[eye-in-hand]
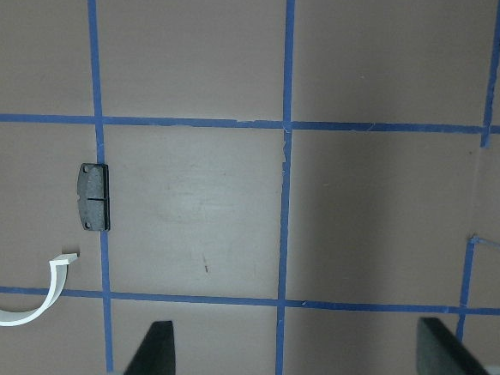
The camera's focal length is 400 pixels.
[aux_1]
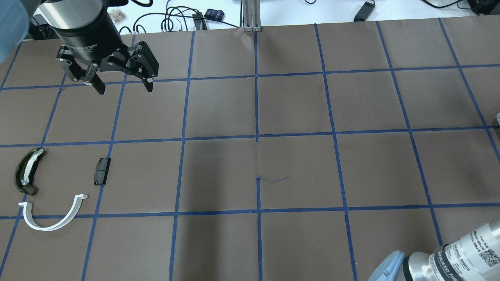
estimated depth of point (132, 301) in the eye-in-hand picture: 55.1cm.
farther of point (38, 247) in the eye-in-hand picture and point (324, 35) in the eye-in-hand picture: Point (38, 247) in the eye-in-hand picture.
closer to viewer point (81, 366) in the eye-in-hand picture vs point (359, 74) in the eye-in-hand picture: Point (359, 74) in the eye-in-hand picture.
